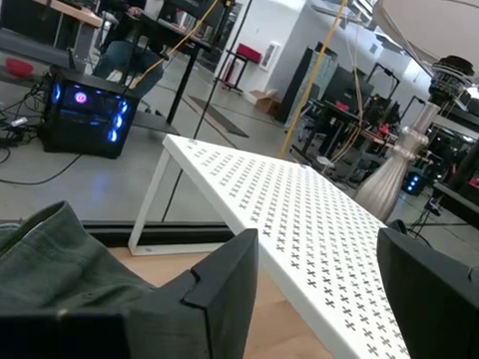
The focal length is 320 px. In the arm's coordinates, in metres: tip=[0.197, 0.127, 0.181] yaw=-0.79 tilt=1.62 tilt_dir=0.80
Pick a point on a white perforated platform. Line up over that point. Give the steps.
White perforated platform: pixel (269, 194)
Where the gripper would land: (246, 358)
Gap right in the image ≈ -0.004 m
Gap up in the image ≈ 0.171 m
Image right, in the arm's axes = (cos(yaw), sin(yaw)) = (cos(-0.79), sin(-0.79)) = (0.704, -0.710)
Image up, in the arm's axes = (-sin(yaw), cos(yaw)) = (0.710, 0.704)
Move = gap right * image right + gap up * image up = -0.004 * (0.704, -0.710) + 0.171 * (0.710, 0.704) = (0.119, 0.123) m
Goal = tip + move = (0.197, 0.127) + (0.119, 0.123) = (0.316, 0.250) m
Length of the move = sqrt(0.119^2 + 0.123^2) = 0.171 m
Lined up already (within 0.02 m)? 0.171 >= 0.02, so no
